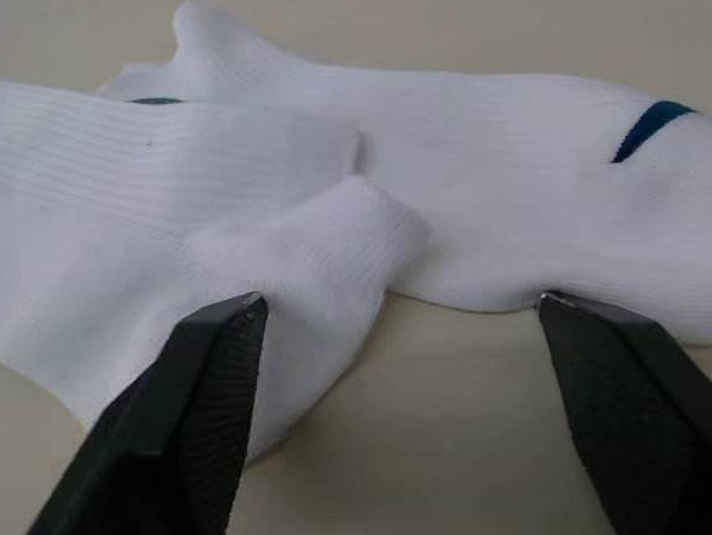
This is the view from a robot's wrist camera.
> Pixel (361, 433) nearer to the lens than pixel (449, 165)? Reply YES or NO.
YES
> From the camera, how far is the white sock located at (292, 262)? [cm] A rough figure will do.
10
> Say whether pixel (32, 283) sits closer to the lens than pixel (492, 353) does. Reply YES or NO.
NO
> Am I right that pixel (485, 320) is closer to the camera than pixel (173, 180), or not? Reply YES or NO.
YES
> What's the camera depth reading for pixel (622, 190)? [cm] A rough figure will do.
10
> So how far is the white sock located at (292, 262) from pixel (449, 165)? [cm] A rough figure will do.
5
> Now find how far pixel (485, 320) is from pixel (173, 180). [cm] A rough figure will do.
8
